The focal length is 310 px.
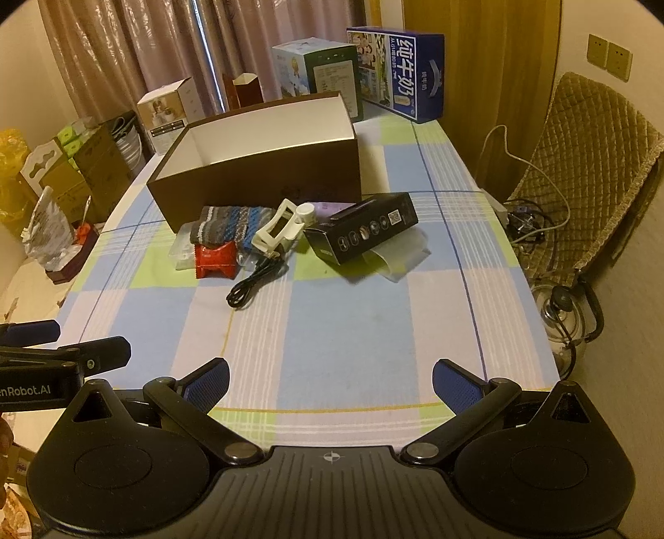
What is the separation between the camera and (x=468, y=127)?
0.807 metres

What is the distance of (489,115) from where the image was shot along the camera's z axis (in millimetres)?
770

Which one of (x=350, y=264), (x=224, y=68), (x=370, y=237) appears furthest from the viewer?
(x=224, y=68)

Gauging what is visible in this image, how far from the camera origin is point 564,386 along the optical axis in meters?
0.070

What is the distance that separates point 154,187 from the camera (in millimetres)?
420

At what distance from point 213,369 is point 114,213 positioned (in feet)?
2.353

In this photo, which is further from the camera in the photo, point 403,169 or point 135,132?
point 135,132

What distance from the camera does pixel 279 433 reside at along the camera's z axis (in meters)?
0.285

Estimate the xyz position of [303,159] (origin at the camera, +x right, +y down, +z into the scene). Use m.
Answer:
(-0.041, -0.182, 0.418)

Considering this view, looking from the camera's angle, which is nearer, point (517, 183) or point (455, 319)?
point (455, 319)

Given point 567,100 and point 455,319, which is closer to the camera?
point 455,319

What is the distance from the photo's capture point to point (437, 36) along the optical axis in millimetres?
488

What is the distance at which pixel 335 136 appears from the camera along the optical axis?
62.5cm

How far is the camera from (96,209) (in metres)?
1.061

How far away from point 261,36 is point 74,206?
1212 mm

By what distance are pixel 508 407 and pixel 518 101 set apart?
1038mm

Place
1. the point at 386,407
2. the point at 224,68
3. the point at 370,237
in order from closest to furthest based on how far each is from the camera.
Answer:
the point at 386,407
the point at 370,237
the point at 224,68

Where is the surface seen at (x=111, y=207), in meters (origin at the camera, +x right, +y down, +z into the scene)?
(-1.041, -0.375, 1.162)

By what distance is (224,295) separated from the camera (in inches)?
15.99

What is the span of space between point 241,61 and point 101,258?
4.411 ft

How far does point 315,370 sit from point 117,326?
1.055 ft

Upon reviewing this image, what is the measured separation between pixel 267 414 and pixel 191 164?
21.05 inches

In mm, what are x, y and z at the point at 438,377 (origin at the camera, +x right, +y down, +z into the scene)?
(46, 39, 123)
